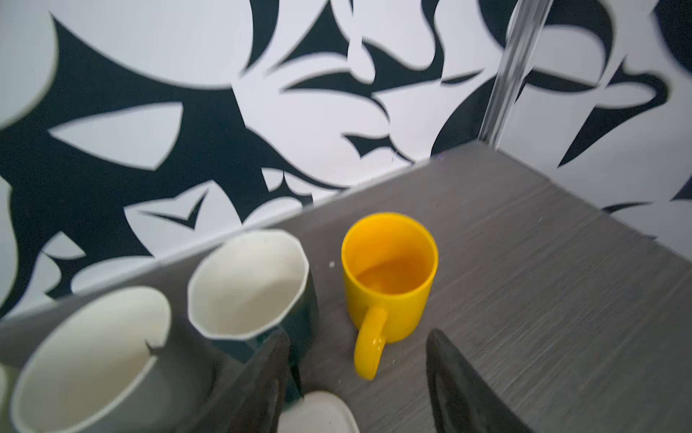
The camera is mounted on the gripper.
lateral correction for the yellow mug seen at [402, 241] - Right
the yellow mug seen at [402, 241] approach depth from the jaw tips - 134 mm
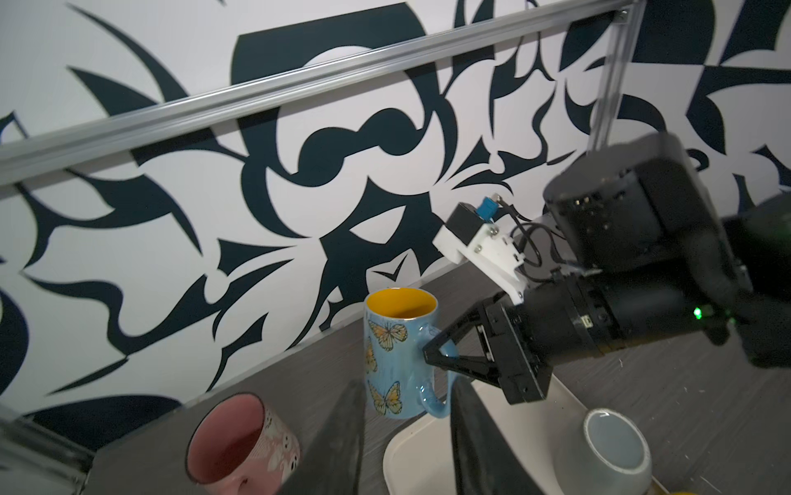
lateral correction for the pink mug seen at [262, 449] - Left
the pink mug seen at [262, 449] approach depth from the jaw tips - 118 mm
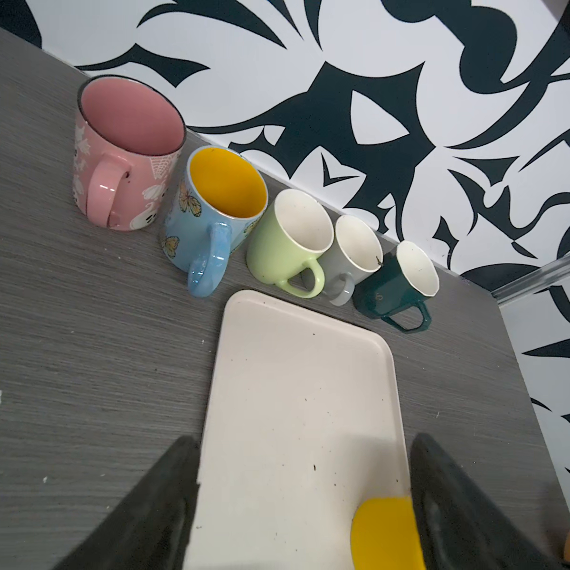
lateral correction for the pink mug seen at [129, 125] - Left
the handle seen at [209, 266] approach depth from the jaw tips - 199 mm
